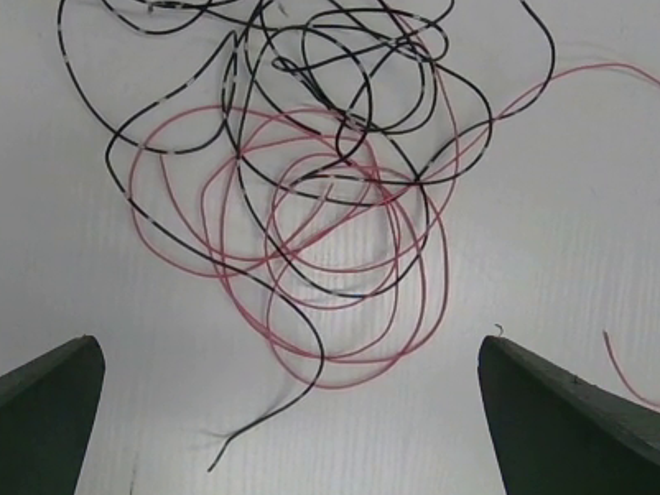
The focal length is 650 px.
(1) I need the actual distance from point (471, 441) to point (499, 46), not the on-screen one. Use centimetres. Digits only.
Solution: 19.2
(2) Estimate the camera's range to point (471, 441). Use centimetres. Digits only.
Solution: 32.0
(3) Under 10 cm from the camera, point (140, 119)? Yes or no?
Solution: No.
